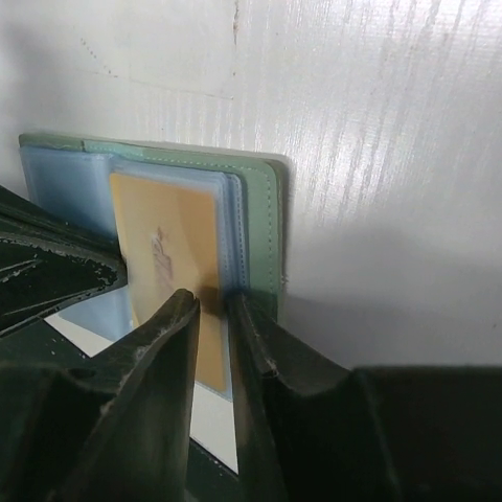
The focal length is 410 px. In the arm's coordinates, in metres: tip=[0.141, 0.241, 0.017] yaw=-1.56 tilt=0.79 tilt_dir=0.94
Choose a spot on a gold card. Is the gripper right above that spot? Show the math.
Gold card: pixel (166, 222)
Spot straight below the gripper: (218, 296)
Gap right in the picture: about -0.025 m
Gap up in the picture: about 0.023 m
Picture right, in the arm's axes = (cos(yaw), sin(yaw)) = (cos(-1.56), sin(-1.56)) = (0.011, -1.000)
Picture up, in the arm's axes = (-sin(yaw), cos(yaw)) = (1.000, 0.011)
Move = gap right * picture right + gap up * picture up = -0.025 * (0.011, -1.000) + 0.023 * (1.000, 0.011) = (0.023, 0.025) m
Goal = tip + move = (0.141, 0.241) + (0.023, 0.025) = (0.164, 0.266) m
Length of the move = sqrt(0.023^2 + 0.025^2) = 0.034 m
Lined up (within 0.02 m)? 0.034 >= 0.02, so no
